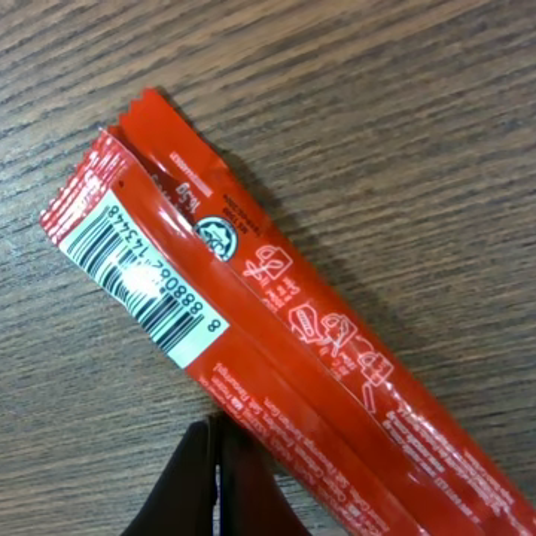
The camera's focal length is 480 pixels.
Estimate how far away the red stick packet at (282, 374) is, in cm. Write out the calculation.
Real size ~ 2.8 cm
Edges: (237, 419), (351, 309)
Size in pixels = sqrt((351 - 237)**2 + (419 - 309)**2) = 158 px
Distance from the camera = focal length * real size / size in pixels = 480 * 2.8 / 158 = 8.5 cm
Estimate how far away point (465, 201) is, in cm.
7.7
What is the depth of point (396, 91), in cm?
7.6
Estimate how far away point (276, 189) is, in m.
0.08
